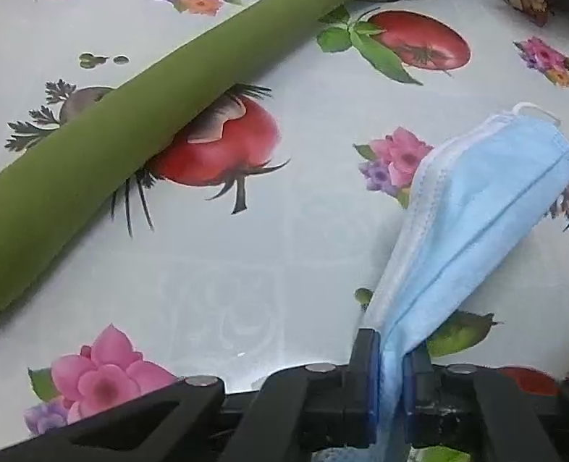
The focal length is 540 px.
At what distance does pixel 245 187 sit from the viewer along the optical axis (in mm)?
228

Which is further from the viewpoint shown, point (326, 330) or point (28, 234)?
point (326, 330)

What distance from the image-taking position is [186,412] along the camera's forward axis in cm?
8.7

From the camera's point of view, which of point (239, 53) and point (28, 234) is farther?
point (239, 53)

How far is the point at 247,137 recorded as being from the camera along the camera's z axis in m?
0.25

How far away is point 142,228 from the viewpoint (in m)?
0.20

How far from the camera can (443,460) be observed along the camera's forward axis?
0.16m

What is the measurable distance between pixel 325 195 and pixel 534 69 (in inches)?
8.37

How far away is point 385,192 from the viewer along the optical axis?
0.788ft

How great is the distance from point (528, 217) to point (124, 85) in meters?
0.17

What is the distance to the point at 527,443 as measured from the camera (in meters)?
0.07

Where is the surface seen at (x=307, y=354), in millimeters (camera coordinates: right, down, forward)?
(7, 43, 185)

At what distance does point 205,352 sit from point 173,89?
0.366ft

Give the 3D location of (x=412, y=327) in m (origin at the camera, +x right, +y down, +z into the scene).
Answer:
(0.034, 0.026, 0.142)

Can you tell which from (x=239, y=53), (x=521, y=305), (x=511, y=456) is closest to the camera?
(x=511, y=456)

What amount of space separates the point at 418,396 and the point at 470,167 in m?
0.10

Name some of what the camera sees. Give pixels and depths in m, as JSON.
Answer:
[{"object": "long green plush massage stick", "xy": [161, 124], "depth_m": 0.219}, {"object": "folded blue face mask", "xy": [469, 213], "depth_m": 0.163}]

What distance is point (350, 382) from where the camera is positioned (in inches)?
4.11
